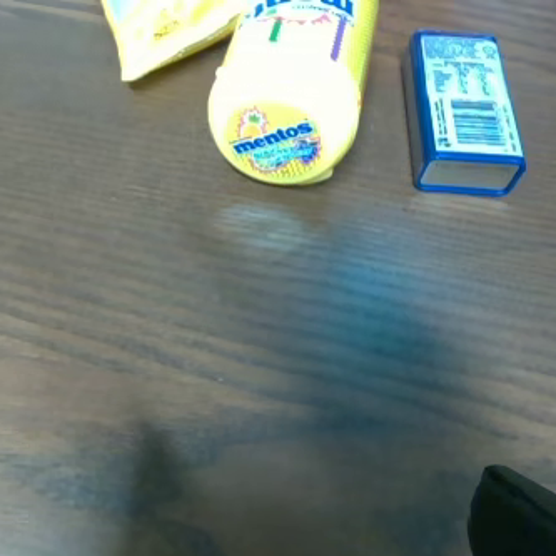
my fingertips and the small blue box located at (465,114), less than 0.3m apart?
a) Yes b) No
a
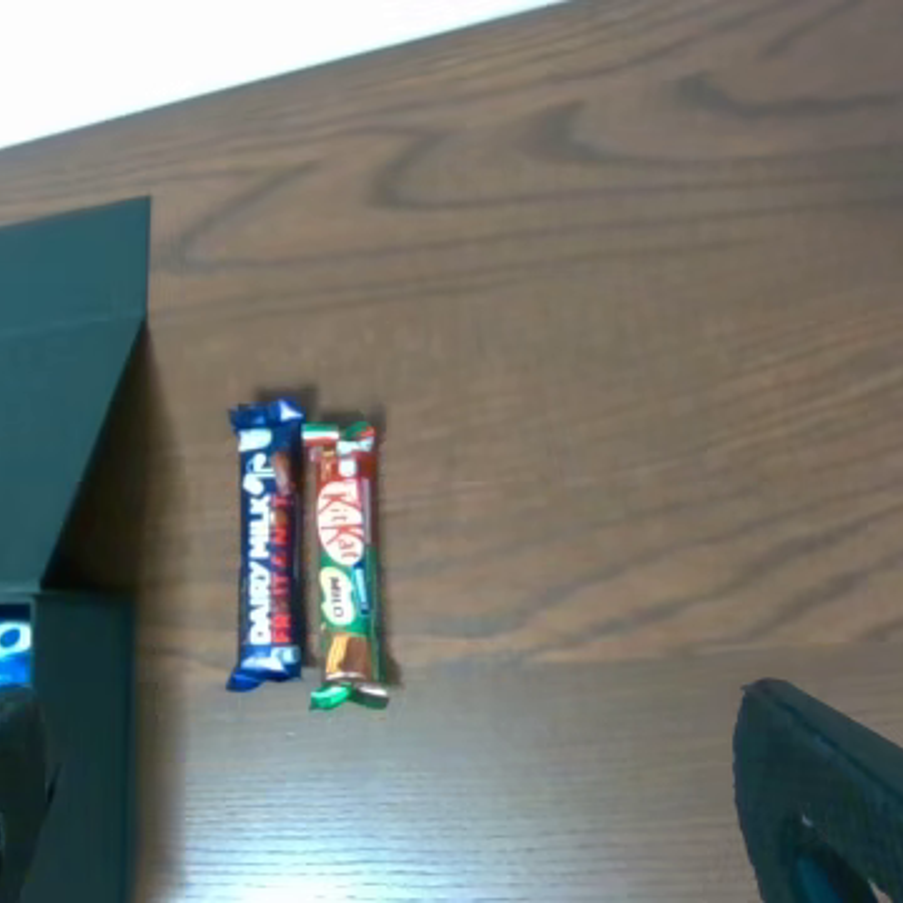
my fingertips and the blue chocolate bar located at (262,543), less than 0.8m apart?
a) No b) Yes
b
